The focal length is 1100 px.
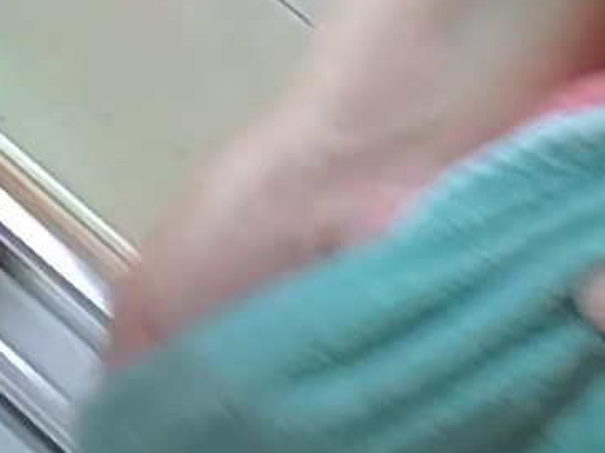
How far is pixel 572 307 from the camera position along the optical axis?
217mm

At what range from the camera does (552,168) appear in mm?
227

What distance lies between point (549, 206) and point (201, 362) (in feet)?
0.27

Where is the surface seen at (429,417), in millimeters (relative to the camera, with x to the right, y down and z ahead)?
(26, 39, 223)

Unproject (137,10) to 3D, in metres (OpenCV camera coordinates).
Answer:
(-0.080, -0.105, 0.556)

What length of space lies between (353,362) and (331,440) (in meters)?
0.02

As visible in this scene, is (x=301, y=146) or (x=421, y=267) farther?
(x=301, y=146)

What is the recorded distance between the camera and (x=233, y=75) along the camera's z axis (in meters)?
0.54

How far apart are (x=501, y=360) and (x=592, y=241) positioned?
1.21 inches

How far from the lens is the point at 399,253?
232mm

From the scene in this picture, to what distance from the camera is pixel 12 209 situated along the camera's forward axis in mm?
413

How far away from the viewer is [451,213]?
0.23m

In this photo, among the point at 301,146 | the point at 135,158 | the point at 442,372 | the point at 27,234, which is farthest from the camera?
the point at 135,158

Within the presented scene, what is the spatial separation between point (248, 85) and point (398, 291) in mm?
320

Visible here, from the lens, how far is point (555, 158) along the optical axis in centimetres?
22.8

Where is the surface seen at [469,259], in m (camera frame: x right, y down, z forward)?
(0.034, 0.007, 0.224)

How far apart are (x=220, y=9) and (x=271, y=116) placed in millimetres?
300

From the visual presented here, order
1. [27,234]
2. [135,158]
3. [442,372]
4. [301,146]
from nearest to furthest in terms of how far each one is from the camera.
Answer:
1. [442,372]
2. [301,146]
3. [27,234]
4. [135,158]

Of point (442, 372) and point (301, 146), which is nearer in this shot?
point (442, 372)

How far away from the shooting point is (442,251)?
22.7 cm

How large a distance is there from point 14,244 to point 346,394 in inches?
8.84

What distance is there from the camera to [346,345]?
229 mm

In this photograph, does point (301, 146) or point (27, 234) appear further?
point (27, 234)
